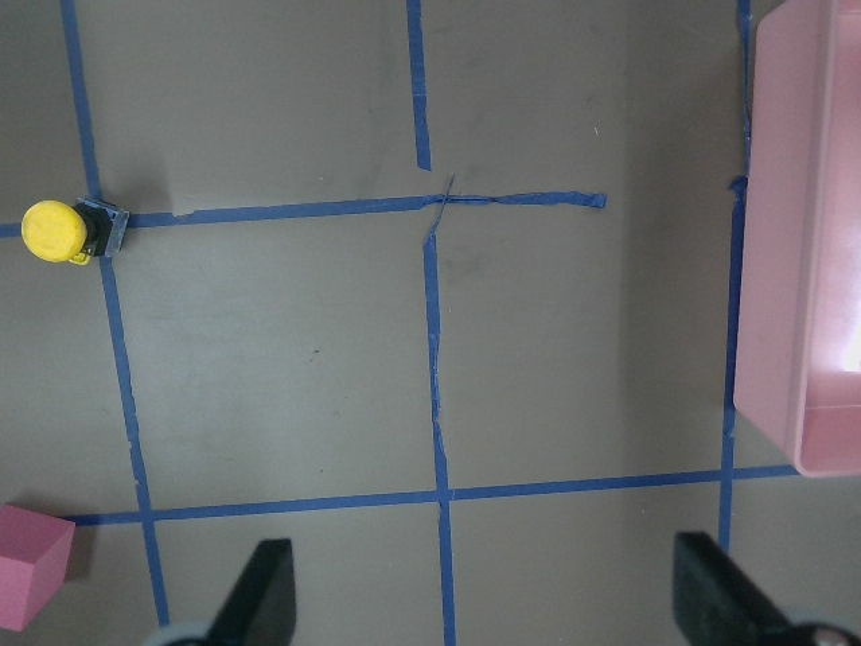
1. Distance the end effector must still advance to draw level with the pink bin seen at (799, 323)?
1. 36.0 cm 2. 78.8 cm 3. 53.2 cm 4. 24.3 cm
4
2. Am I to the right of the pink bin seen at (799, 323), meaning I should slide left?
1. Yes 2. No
2
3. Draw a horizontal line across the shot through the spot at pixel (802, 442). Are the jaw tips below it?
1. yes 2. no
1
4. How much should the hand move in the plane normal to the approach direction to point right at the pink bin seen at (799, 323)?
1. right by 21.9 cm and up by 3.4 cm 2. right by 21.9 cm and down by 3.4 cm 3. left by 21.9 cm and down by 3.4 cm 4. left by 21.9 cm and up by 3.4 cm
1
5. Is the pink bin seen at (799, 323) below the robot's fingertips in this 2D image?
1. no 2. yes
1
